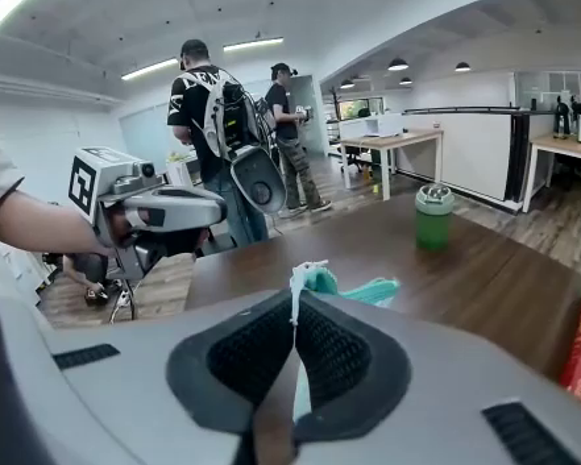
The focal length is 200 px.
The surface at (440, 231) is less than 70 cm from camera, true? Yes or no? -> yes
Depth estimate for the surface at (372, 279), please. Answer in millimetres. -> 421 mm
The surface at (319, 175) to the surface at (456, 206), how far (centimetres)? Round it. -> 258 cm
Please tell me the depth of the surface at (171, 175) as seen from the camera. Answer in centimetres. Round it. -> 172 cm
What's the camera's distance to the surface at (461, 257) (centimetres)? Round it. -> 39 cm
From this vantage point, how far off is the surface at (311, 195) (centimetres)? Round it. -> 260 cm
